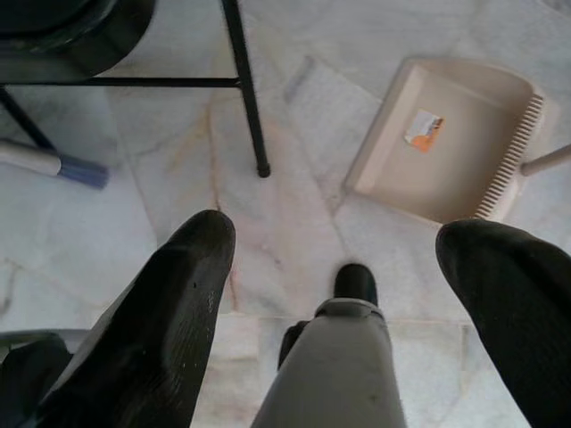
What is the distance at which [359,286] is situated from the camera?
0.598 meters

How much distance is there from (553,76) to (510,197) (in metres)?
0.267

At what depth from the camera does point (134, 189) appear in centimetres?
69.1

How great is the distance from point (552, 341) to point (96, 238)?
0.758 metres

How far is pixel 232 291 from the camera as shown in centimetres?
65.8

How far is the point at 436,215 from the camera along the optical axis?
59.7 cm

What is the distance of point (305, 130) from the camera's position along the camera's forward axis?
656 mm

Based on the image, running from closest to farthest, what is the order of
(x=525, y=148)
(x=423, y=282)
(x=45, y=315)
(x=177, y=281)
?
1. (x=177, y=281)
2. (x=525, y=148)
3. (x=423, y=282)
4. (x=45, y=315)

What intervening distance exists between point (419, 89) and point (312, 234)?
31.4 centimetres

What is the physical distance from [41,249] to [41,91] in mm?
334

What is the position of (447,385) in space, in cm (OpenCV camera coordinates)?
(26.9, 28.7, 60.1)

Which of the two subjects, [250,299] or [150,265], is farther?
[250,299]

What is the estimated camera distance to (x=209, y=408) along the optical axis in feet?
2.138

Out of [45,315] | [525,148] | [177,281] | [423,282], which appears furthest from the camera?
[45,315]

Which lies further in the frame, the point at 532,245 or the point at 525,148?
the point at 525,148

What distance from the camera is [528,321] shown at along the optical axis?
0.068 meters

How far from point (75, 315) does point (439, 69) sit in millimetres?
811

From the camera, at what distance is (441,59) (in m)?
0.609

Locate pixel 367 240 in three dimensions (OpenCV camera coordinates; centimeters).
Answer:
(14.0, 4.6, 62.9)

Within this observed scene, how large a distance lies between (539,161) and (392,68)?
290mm

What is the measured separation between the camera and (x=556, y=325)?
0.061 m

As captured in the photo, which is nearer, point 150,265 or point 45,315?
point 150,265

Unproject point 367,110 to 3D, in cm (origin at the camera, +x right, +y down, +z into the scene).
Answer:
(14.4, -18.6, 64.1)
